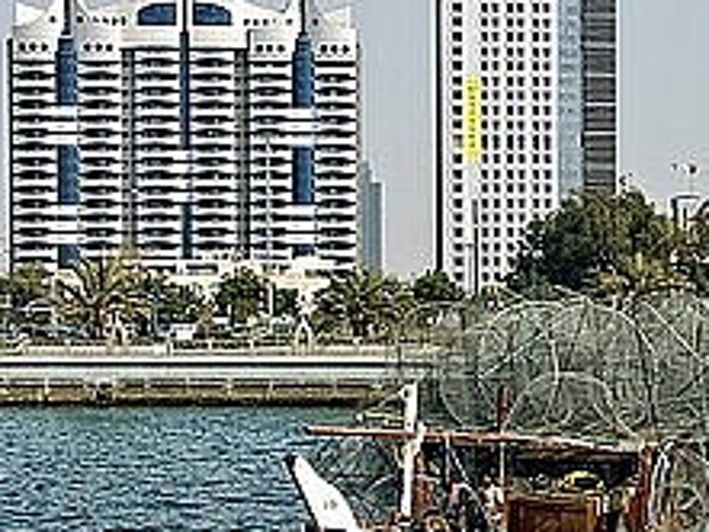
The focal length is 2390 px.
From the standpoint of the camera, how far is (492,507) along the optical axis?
4358 cm

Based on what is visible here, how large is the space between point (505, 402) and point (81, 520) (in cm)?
1592

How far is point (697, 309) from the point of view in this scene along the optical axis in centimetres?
5114

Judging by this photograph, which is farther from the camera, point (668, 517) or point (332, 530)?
point (668, 517)

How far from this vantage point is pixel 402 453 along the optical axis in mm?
42935

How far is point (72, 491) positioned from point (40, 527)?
342 inches

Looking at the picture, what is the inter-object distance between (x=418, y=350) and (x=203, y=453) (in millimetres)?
27938

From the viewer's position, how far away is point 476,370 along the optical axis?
48.0 meters

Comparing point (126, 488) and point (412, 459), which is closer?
point (412, 459)

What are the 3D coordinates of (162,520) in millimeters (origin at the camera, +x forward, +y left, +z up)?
(58516, 4711, -6244)

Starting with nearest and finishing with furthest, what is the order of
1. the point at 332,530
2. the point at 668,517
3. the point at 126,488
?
the point at 332,530 → the point at 668,517 → the point at 126,488

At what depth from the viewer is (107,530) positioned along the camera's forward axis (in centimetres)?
5653

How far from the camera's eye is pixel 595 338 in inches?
1889

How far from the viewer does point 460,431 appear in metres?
45.8

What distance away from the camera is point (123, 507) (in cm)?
6162

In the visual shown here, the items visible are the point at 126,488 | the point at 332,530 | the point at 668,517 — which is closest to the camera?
the point at 332,530

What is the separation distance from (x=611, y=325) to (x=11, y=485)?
2549cm

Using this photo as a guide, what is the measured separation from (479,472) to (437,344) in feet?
18.7

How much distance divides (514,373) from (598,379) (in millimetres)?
1710

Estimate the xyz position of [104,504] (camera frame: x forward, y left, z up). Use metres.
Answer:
(62.47, 6.54, -6.25)

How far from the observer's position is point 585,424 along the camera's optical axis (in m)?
46.8

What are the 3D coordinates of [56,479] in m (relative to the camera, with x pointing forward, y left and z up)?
(70.07, 8.76, -6.27)
